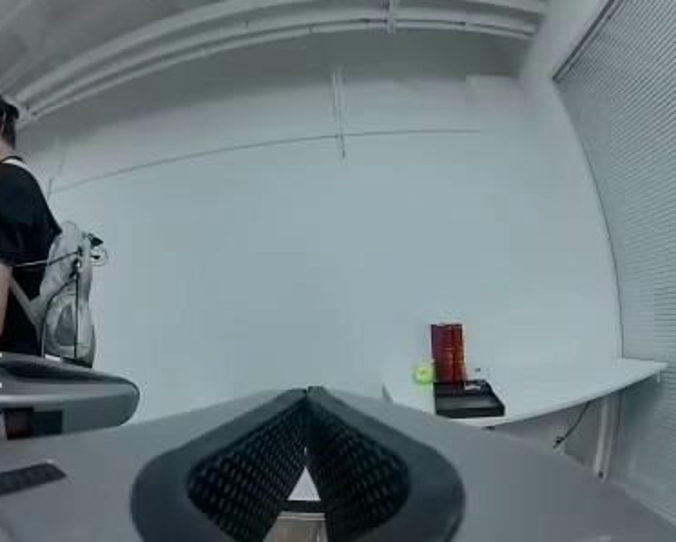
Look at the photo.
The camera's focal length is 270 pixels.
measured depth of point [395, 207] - 145 cm.
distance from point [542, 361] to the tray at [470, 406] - 84 cm.
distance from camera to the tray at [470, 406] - 83 cm.
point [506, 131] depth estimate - 151 cm.
